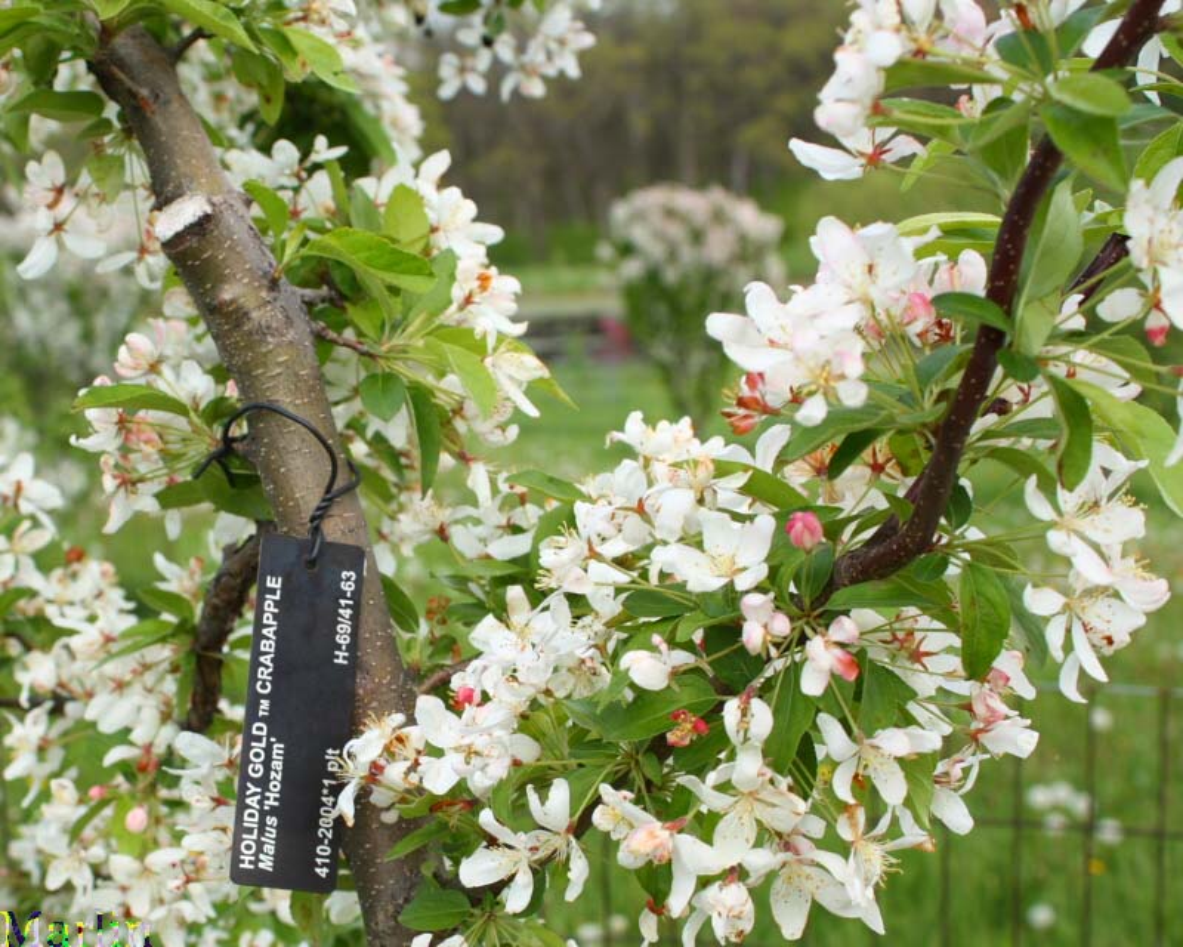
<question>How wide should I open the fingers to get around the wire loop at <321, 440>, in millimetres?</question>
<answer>It's about 36 millimetres across.</answer>
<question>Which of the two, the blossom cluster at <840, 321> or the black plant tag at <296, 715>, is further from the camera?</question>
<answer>the black plant tag</answer>
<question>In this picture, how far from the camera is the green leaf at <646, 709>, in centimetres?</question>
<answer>Maybe 46.2 centimetres.</answer>
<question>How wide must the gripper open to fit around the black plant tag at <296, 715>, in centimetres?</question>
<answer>About 2.7 centimetres.</answer>
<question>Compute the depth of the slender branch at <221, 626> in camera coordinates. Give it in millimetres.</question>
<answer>Roughly 611 millimetres.</answer>
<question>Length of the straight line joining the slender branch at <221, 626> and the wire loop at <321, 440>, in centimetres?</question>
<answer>~10.4 centimetres</answer>
